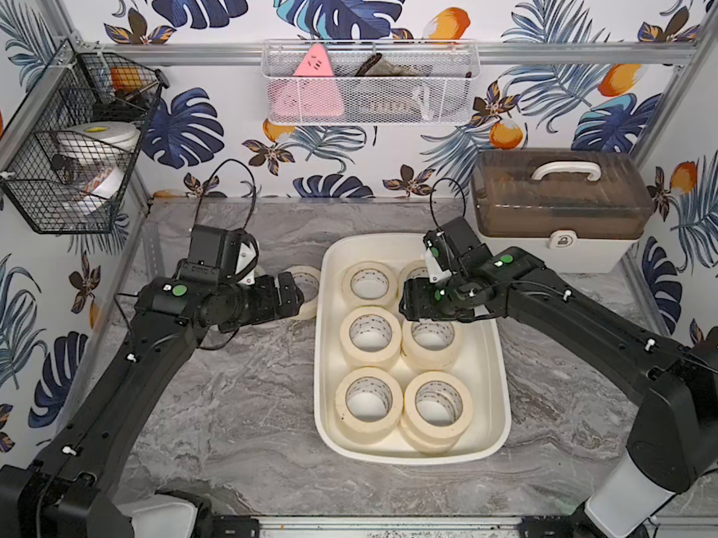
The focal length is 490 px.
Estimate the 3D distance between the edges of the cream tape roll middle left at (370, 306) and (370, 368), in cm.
12.2
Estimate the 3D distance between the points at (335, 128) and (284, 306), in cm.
53.4
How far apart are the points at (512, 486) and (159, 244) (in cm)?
88.8
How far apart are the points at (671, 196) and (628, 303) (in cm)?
24.6
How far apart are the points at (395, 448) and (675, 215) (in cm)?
75.5
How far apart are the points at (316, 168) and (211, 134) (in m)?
0.251
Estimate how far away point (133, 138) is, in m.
0.852
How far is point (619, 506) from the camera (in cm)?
60.0
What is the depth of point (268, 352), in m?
0.974
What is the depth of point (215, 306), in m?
0.581
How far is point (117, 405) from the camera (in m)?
0.455
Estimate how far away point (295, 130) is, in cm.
111.9
